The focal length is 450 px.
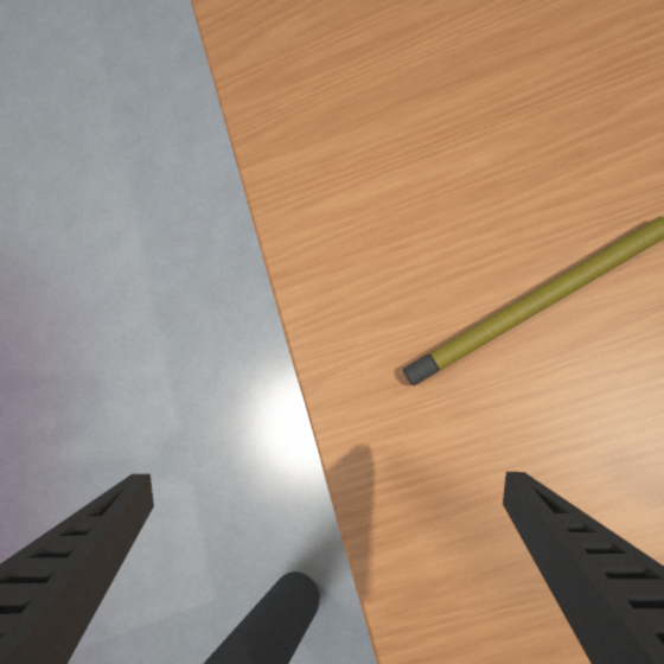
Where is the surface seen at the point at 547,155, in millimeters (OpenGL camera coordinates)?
(102, 84, -213)

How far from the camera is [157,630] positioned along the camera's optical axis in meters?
0.863

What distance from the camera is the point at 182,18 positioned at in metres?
1.147

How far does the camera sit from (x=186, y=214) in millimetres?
1031

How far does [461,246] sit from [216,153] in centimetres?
97.4

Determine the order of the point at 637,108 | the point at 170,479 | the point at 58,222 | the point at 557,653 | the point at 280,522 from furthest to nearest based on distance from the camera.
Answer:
the point at 58,222
the point at 170,479
the point at 280,522
the point at 637,108
the point at 557,653

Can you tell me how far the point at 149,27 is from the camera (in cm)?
116.2

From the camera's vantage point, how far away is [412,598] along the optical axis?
7.38 inches

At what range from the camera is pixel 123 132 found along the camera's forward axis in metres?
1.112

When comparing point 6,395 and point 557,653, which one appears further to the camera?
point 6,395

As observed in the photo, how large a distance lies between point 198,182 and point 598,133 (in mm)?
973

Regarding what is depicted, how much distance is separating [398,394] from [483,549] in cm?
7.2

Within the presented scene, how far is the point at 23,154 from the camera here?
1.162 metres

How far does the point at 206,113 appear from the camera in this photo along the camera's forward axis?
107.4 cm

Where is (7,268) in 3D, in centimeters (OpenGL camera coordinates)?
(-79.8, 15.6, -110.0)

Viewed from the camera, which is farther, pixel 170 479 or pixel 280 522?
pixel 170 479

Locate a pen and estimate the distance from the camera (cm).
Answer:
[536, 301], 19.2 cm

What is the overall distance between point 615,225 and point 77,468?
42.18 inches
